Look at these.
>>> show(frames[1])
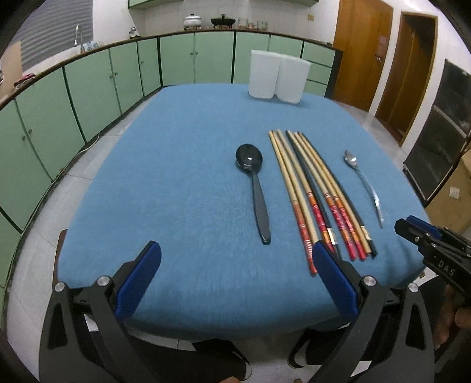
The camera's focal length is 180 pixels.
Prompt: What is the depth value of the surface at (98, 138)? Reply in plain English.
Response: The range from the camera to the surface at (98, 138) is 120.5 centimetres.

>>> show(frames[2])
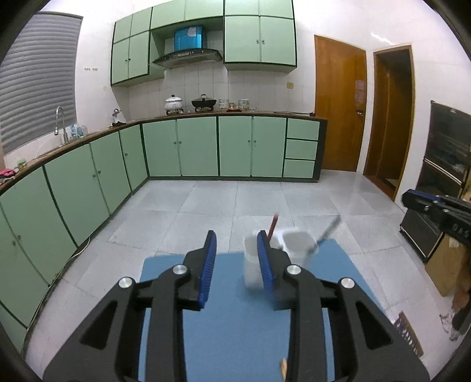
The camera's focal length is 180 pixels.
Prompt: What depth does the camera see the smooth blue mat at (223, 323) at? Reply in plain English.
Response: The camera sees the smooth blue mat at (223, 323) at a depth of 29.9 centimetres.

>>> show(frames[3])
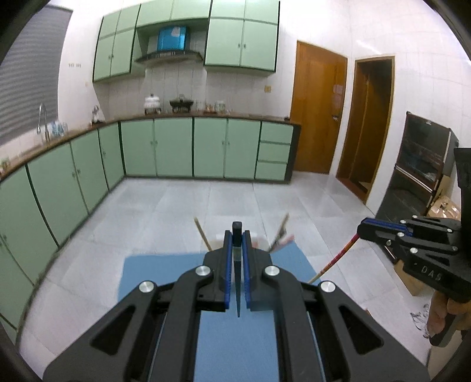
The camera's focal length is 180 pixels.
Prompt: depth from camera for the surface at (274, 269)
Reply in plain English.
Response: The picture puts the surface at (274, 269) at a depth of 7.9 centimetres.

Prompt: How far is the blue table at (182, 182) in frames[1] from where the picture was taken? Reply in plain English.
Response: In camera coordinates, the blue table at (182, 182) in frames[1] has a depth of 21.7 centimetres.

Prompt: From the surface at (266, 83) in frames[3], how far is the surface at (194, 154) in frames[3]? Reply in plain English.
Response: The distance of the surface at (266, 83) in frames[3] from the surface at (194, 154) in frames[3] is about 137.8 centimetres.

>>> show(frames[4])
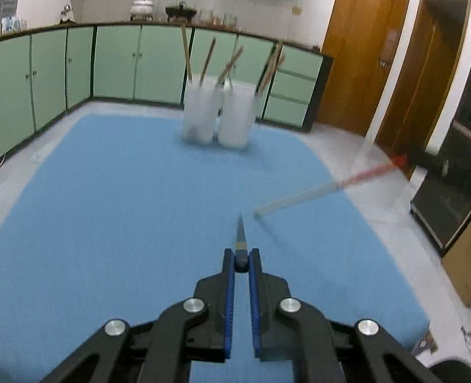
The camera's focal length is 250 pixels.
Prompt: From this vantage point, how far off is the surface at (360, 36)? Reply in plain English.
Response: In this image, the depth of the surface at (360, 36) is roughly 213.9 centimetres.

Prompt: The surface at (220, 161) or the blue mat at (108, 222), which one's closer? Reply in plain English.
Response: Between the surface at (220, 161) and the blue mat at (108, 222), the nearer to the camera turns out to be the blue mat at (108, 222).

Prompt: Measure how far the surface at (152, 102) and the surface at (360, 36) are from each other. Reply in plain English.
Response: Going straight from the surface at (152, 102) to the surface at (360, 36) covers 231.7 centimetres.

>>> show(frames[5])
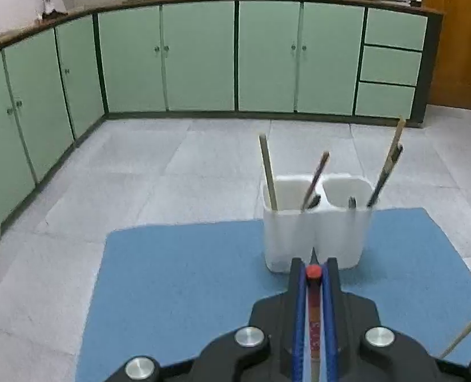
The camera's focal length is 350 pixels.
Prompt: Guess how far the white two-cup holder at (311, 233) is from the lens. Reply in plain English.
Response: The white two-cup holder at (311, 233) sits 45.2 centimetres from the camera.

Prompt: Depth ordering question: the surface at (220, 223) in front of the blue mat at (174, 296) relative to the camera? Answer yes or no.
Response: No

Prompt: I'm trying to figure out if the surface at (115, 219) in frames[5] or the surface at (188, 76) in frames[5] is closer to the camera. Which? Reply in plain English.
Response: In the depth comparison of the surface at (115, 219) in frames[5] and the surface at (188, 76) in frames[5], the closer one is the surface at (115, 219) in frames[5].

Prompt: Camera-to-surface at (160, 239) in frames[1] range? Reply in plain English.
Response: The picture puts the surface at (160, 239) in frames[1] at a depth of 16.5 centimetres.

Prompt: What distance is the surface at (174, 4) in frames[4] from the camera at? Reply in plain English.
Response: Measured from the camera, the surface at (174, 4) in frames[4] is 201.4 centimetres away.

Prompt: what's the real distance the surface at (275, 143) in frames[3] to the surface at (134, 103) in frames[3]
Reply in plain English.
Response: The distance of the surface at (275, 143) in frames[3] from the surface at (134, 103) in frames[3] is about 204.3 centimetres.

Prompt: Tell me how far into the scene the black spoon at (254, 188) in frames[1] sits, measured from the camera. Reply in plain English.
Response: From where the picture was taken, the black spoon at (254, 188) in frames[1] is about 21.0 centimetres away.

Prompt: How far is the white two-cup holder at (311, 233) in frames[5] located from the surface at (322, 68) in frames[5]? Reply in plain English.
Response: The direct distance between the white two-cup holder at (311, 233) in frames[5] and the surface at (322, 68) in frames[5] works out to 173.5 centimetres.

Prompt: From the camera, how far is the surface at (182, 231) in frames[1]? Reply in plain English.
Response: From the look of it, the surface at (182, 231) in frames[1] is 17.3 centimetres from the camera.

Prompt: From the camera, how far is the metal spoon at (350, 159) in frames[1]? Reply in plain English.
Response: The camera sees the metal spoon at (350, 159) in frames[1] at a depth of 26.4 centimetres.

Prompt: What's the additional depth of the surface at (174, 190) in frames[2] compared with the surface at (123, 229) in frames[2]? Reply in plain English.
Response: Along the viewing axis, the surface at (174, 190) in frames[2] lies beyond the surface at (123, 229) in frames[2] by 63.9 centimetres.

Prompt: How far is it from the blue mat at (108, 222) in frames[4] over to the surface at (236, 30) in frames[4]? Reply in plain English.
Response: The direct distance between the blue mat at (108, 222) in frames[4] and the surface at (236, 30) in frames[4] works out to 203.6 centimetres.

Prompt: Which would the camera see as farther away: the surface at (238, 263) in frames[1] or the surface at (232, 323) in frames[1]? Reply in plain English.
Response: From the camera's viewpoint, the farther of the surface at (238, 263) in frames[1] and the surface at (232, 323) in frames[1] is the surface at (238, 263) in frames[1].

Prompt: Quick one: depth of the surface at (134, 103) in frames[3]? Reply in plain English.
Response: The surface at (134, 103) in frames[3] lies at roughly 208.0 centimetres from the camera.

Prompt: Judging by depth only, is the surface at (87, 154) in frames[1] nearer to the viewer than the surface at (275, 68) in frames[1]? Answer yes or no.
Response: No

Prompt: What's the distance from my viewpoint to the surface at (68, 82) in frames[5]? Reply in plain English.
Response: The surface at (68, 82) in frames[5] lies at roughly 182.4 centimetres from the camera.

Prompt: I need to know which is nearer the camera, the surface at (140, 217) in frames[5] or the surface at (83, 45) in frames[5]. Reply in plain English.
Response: Looking at the surface at (140, 217) in frames[5] and the surface at (83, 45) in frames[5], the camera sits closer to the surface at (140, 217) in frames[5].

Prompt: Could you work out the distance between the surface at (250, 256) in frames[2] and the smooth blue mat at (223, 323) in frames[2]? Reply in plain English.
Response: A string stretched from the surface at (250, 256) in frames[2] to the smooth blue mat at (223, 323) in frames[2] would measure 15.9 centimetres.

